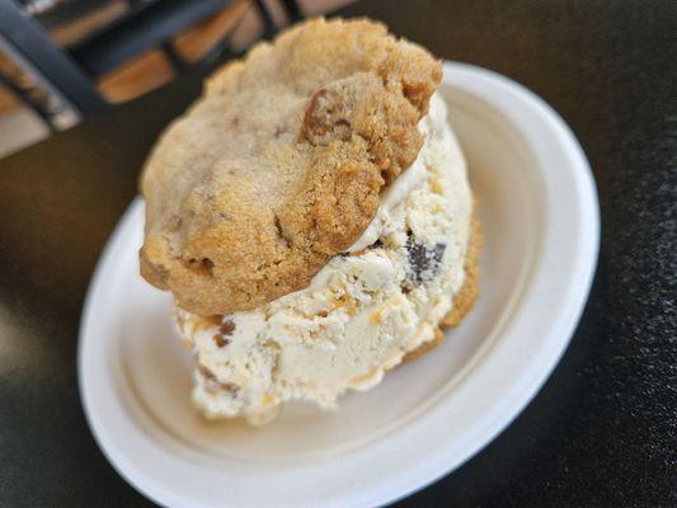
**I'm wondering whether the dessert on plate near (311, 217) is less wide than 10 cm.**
yep

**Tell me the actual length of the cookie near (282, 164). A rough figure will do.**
8 cm

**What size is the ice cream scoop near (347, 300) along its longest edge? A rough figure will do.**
8 cm

